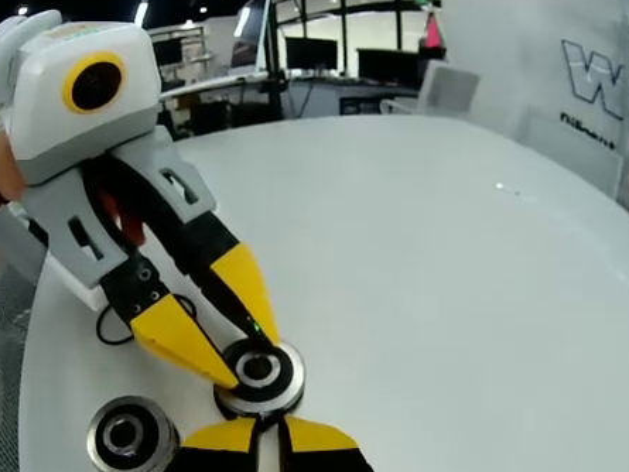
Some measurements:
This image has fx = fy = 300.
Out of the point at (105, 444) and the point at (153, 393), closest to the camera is the point at (105, 444).
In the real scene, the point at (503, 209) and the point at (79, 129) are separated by 41.0 cm, point to point.
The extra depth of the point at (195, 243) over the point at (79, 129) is 3.9 cm.
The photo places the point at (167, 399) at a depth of 11.8 cm.
